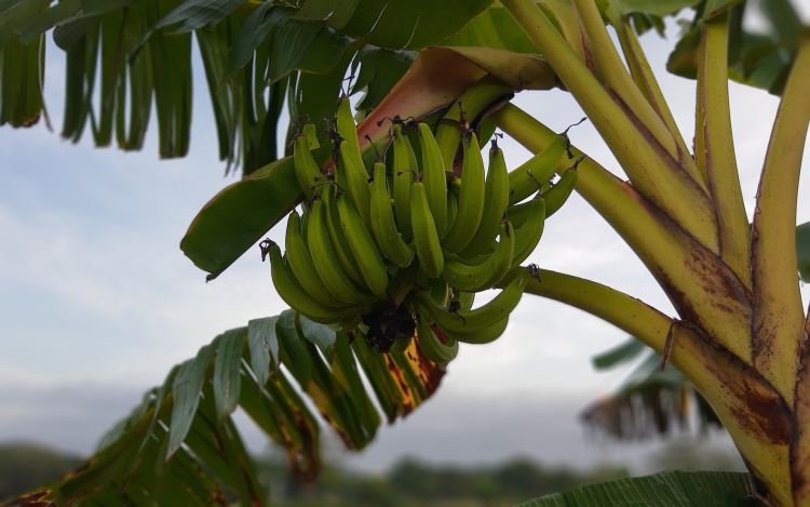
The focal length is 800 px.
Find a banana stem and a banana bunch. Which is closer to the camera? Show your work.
Banana stem: at (720, 146), depth ≈ 125.5 cm
Banana bunch: at (412, 238), depth ≈ 110.0 cm
Comparison: 110.0 < 125.5
Answer: banana bunch
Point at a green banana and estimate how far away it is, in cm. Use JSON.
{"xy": [468, 199], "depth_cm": 107.6}
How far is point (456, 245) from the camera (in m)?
1.121
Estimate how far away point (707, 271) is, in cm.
117.3
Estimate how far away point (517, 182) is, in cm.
117.9
